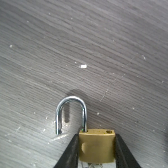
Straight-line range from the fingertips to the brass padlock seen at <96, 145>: 0.3 inches.
